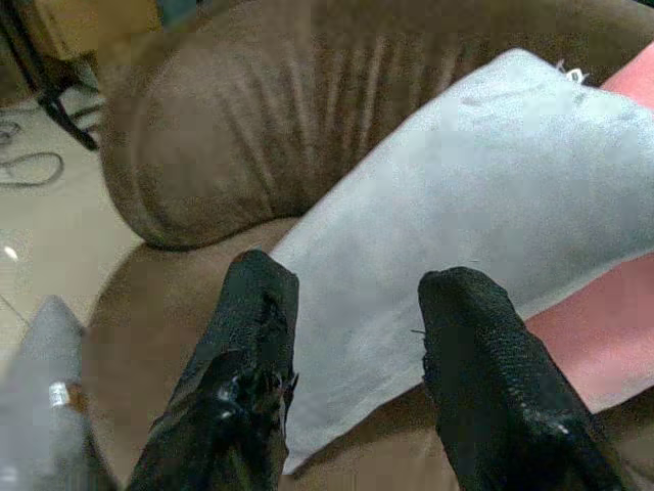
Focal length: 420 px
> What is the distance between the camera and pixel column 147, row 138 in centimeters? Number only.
54.8
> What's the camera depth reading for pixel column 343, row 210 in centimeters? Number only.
37.8
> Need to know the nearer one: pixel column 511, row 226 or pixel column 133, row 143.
pixel column 511, row 226
